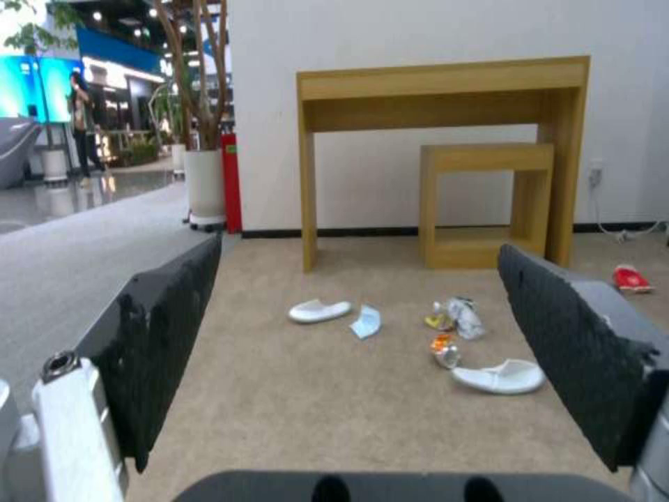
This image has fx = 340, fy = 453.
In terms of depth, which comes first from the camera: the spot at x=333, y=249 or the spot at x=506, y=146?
the spot at x=506, y=146

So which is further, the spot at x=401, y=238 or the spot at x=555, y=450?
the spot at x=401, y=238

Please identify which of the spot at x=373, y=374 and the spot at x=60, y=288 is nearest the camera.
the spot at x=373, y=374

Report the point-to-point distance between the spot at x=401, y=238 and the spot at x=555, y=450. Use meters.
1.56 m

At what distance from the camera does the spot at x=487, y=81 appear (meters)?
1.52 m

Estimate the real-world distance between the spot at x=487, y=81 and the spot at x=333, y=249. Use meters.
1.07 m

